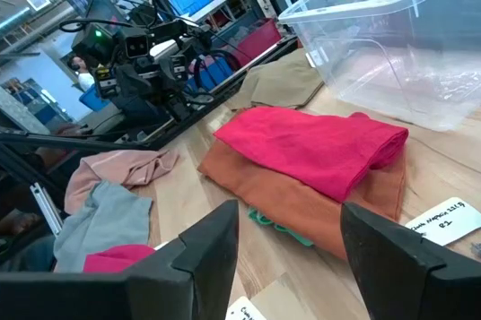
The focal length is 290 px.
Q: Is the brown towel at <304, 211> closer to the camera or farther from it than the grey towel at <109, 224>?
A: closer
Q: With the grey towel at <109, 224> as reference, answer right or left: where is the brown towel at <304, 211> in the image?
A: right
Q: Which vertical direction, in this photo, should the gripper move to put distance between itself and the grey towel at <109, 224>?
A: up
